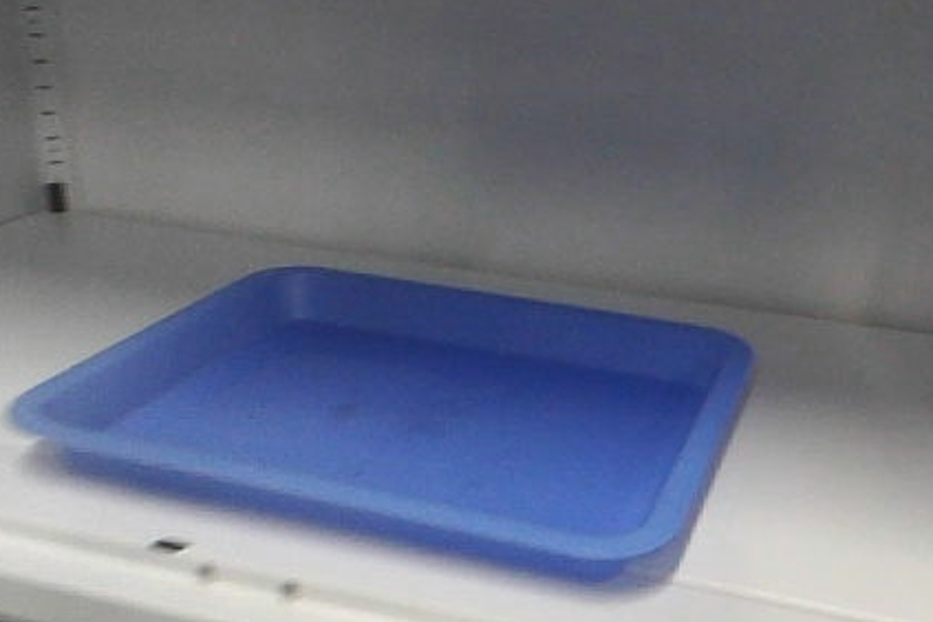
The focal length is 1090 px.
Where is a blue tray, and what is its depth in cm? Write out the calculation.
Pixel: (537, 435)
Edges: (87, 359), (713, 464)
Apparent size = sqrt((713 - 87)^2 + (464 - 359)^2) = 635 px
Actual size: about 32.8 cm
Depth = focal length * actual size / apparent size = 1090 * 32.8 / 635 = 56.3 cm
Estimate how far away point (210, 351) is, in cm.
63.7
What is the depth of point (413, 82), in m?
0.790
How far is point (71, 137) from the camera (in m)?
0.887
